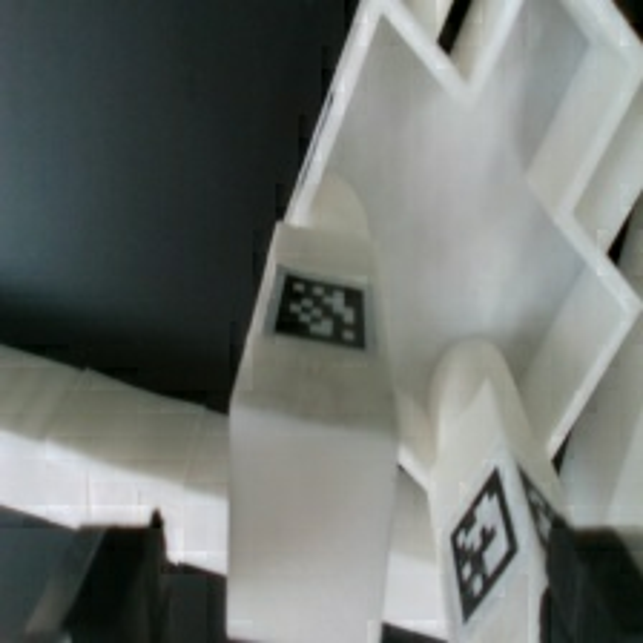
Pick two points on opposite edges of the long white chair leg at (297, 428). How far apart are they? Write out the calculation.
Physical size ≈ 2.7 cm
Opposite edges: (230, 428), (394, 430)
Apparent size = √((394 − 230)² + (430 − 428)²) = 164 px
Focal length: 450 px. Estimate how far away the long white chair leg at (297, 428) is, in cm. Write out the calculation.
Distance from the camera = focal length × physical size / apparent size = 450 × 2.7 / 164 = 7.4 cm
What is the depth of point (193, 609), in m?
0.219
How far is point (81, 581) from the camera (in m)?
0.070
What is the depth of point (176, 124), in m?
0.162
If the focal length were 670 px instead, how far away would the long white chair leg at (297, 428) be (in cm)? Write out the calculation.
Distance from the camera = focal length × physical size / apparent size = 670 × 2.7 / 164 = 11.0 cm
